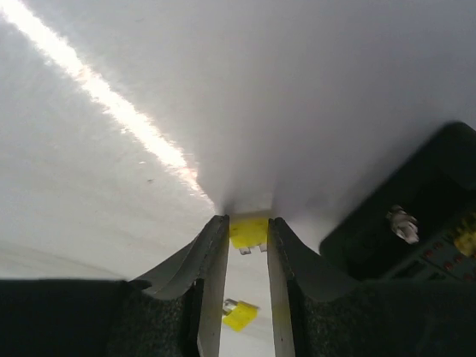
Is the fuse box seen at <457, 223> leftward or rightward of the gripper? Right.
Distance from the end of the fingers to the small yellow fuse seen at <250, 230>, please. Roughly 6 millimeters.
